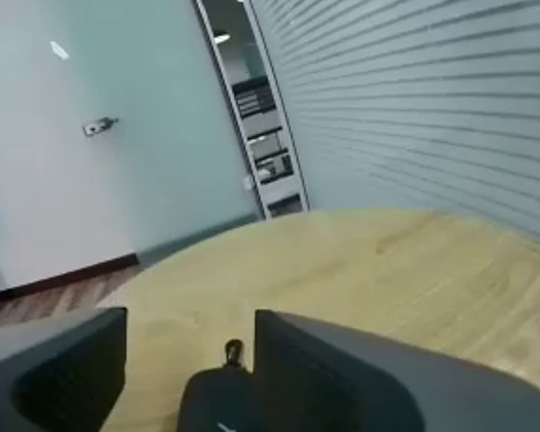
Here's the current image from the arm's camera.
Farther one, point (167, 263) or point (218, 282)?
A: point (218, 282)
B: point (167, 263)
B
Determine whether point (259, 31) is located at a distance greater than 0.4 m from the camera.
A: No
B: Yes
B
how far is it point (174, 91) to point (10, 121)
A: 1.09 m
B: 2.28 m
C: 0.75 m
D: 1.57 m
A
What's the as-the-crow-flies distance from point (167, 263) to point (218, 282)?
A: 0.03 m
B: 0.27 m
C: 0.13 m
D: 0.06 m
C
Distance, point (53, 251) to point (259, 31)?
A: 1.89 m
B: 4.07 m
A
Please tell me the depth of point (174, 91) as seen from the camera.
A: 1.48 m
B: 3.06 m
A
